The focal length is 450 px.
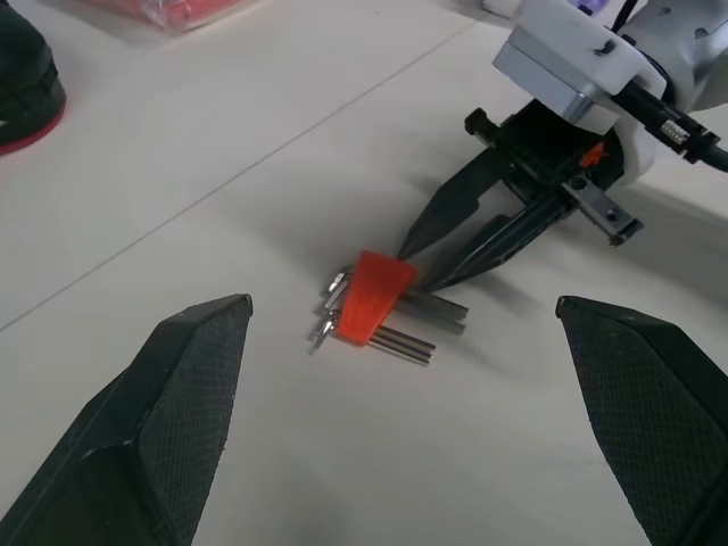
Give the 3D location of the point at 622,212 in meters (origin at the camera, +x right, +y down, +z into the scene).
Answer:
(0.102, -0.025, 0.177)

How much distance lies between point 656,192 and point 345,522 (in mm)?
261

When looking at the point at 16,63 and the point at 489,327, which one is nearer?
the point at 489,327

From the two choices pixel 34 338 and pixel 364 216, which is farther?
pixel 364 216

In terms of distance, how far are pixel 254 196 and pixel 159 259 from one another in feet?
0.211

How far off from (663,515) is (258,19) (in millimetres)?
462

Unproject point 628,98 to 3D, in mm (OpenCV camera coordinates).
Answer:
(92, -62, 155)

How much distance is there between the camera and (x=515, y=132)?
20.6cm

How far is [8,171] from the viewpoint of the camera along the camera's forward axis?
0.268 metres

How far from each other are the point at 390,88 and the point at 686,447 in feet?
1.079

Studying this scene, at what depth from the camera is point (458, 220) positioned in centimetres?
22.2

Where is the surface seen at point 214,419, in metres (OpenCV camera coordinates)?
(-0.027, 0.026, 0.080)

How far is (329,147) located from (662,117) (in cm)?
19.2

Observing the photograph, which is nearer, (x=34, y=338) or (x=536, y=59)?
(x=536, y=59)

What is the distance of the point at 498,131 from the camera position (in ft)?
0.695

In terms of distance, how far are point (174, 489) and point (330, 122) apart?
0.283 m

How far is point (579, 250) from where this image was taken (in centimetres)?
23.6

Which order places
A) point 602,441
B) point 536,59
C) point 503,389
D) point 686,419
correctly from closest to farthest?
point 686,419 → point 602,441 → point 536,59 → point 503,389

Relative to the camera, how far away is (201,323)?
0.077 meters

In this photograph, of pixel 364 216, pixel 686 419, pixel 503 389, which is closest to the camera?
pixel 686 419

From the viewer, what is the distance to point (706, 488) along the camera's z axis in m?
0.061

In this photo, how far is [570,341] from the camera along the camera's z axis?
3.96 inches

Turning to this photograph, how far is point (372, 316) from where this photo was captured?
0.207 m
